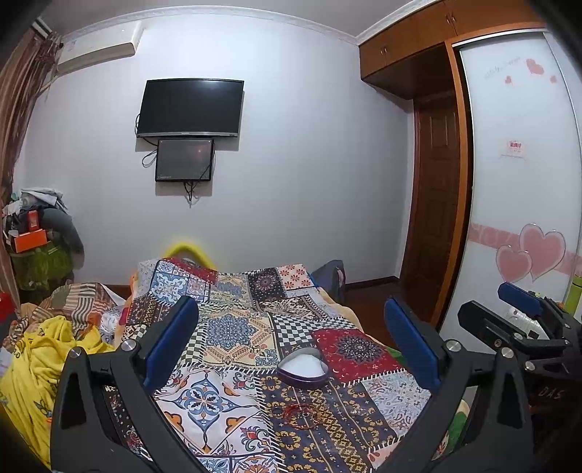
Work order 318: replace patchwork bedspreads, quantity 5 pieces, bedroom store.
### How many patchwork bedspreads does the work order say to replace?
The work order says to replace 5 pieces.

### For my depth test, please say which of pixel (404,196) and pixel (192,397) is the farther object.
pixel (404,196)

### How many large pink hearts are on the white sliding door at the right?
There are two large pink hearts on the door.

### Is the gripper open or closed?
The gripper is open.

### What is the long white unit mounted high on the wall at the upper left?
An air conditioner

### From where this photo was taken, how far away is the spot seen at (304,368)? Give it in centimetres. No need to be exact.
38 cm

